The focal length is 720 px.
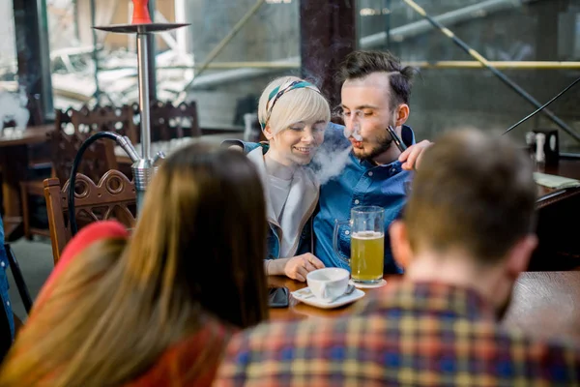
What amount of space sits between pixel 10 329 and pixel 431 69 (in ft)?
15.1

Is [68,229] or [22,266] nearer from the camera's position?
[68,229]

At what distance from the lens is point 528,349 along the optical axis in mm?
752

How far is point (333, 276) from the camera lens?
5.92 feet

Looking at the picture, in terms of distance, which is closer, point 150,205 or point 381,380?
point 381,380

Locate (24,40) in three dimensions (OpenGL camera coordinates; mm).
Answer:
(-2678, 1547, -7230)

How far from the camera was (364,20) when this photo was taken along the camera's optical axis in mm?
6402

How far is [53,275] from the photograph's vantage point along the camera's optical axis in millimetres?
1229

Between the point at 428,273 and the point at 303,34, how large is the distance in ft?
10.4

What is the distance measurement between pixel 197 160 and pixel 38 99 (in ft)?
21.1

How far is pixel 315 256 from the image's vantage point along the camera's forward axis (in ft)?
6.79

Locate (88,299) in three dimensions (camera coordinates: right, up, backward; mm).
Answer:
(-287, -151, -1021)

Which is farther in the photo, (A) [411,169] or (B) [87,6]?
(B) [87,6]

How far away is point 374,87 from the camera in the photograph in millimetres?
2254

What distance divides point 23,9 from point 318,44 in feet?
15.0

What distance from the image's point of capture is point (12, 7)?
7184 millimetres

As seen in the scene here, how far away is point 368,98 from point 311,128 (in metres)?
0.24

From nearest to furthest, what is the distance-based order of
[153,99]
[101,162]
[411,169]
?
1. [411,169]
2. [101,162]
3. [153,99]

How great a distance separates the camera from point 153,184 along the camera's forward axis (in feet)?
3.36

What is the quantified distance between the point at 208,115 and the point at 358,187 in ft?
16.6

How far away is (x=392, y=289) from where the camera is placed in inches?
32.5

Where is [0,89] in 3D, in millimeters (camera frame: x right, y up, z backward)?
(-2902, 1042, -7180)

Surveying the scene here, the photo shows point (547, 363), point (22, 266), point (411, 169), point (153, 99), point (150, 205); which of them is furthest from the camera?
point (153, 99)
